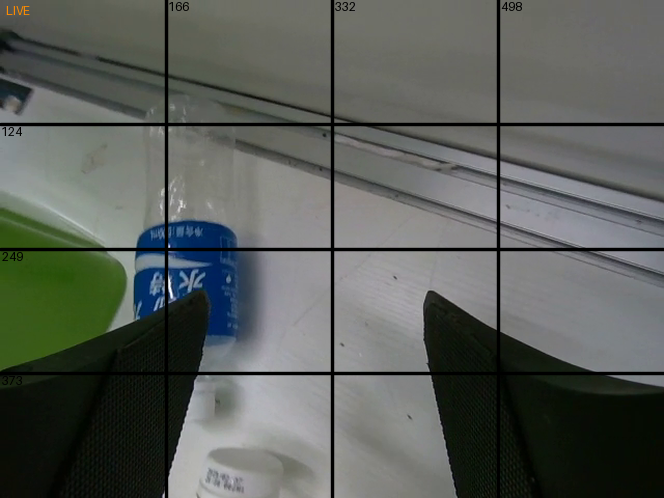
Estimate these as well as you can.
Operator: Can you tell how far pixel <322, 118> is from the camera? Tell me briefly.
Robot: Close to 31.8 cm.
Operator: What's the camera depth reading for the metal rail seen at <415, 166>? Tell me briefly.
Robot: Somewhere near 27.4 cm.
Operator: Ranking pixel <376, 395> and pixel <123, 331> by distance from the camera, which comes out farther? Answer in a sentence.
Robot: I'd go with pixel <376, 395>.
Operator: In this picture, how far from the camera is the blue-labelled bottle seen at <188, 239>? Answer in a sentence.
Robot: The blue-labelled bottle seen at <188, 239> sits about 22.7 cm away.
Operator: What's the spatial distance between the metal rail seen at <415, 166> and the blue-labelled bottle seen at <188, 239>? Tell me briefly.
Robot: 15.3 cm or so.
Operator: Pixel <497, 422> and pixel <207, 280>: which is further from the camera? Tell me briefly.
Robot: Pixel <207, 280>.
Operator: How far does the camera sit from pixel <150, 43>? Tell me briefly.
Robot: Looks like 36.2 cm.
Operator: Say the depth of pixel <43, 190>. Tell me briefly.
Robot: Approximately 39.6 cm.
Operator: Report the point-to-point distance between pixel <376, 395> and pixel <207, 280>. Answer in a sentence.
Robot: I get 11.5 cm.
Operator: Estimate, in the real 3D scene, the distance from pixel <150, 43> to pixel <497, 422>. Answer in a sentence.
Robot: It comes to 41.0 cm.
